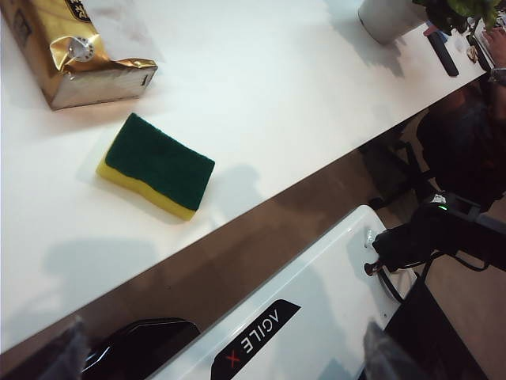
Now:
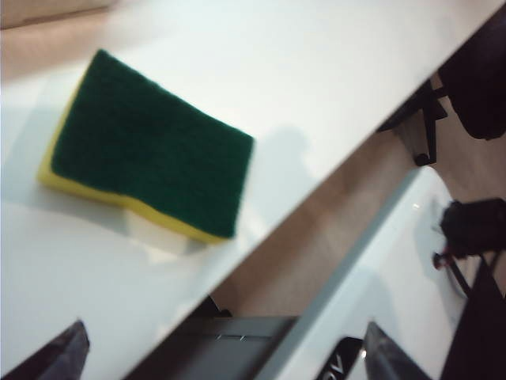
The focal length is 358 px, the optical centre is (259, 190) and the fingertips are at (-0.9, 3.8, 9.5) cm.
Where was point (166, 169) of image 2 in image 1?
[162, 171]
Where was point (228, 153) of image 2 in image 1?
[198, 168]
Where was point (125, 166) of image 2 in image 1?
[140, 166]
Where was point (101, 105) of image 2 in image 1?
[131, 137]
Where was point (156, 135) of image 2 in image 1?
[158, 154]
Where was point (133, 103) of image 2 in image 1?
[147, 138]
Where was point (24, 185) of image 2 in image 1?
[89, 175]
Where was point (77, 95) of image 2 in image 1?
[119, 132]
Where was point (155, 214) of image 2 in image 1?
[154, 193]
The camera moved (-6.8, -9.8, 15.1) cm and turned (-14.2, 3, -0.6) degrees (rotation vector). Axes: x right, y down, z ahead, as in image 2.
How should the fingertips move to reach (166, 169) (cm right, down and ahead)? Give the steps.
Same point in image 1: (162, 171)
Lens distortion: small
Corrected for the turn = (162, 171) rotated by (14.2, -3, 0.6) degrees = (137, 77)
Disparity in y = 77 - 169 = -92 px
Pixels from centre = 77 - 190 = -113 px
Depth = (focal length × move down - pixels from centre × move ahead) / disparity = (358 × (-9.8) - (-113) × 15.1) / (-92) = (-3508.4 - (-1706.3)) / (-92) = -1802.1 / (-92) = 19.6 cm
Right of the camera = (x - centre x) × depth / focal length = (166 - 259) × 19.6 / 358 = -5.1 cm
Down from the camera = (y - centre y) × depth / focal length = (169 - 190) × 19.6 / 358 = -1.1 cm
Offset = (right, down, depth) - fingertips = (-5.1, -1.1, 19.6) - (-0.9, 3.8, 9.5) = (-4.2, -4.9, 10.1) cm
Between the fingers? no
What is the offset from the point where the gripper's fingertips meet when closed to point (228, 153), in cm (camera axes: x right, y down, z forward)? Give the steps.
Same point in image 1: (198, 168)
Lens distortion: small
Corrected for the turn = (198, 168) rotated by (14.2, -3, 0.6) degrees = (176, 74)
Disparity in y = 74 - 153 = -79 px
Pixels from centre = 74 - 190 = -116 px
Depth = (focal length × move down - pixels from centre × move ahead) / disparity = (358 × (-9.8) - (-116) × 15.1) / (-79) = (-3508.4 - (-1751.6)) / (-79) = -1756.8 / (-79) = 22.2 cm
Right of the camera = (x - centre x) × depth / focal length = (228 - 259) × 22.2 / 358 = -1.9 cm
Down from the camera = (y - centre y) × depth / focal length = (153 - 190) × 22.2 / 358 = -2.3 cm
Offset = (right, down, depth) - fingertips = (-1.9, -2.3, 22.2) - (-0.9, 3.8, 9.5) = (-1.0, -6.1, 12.7) cm
Between the fingers? no
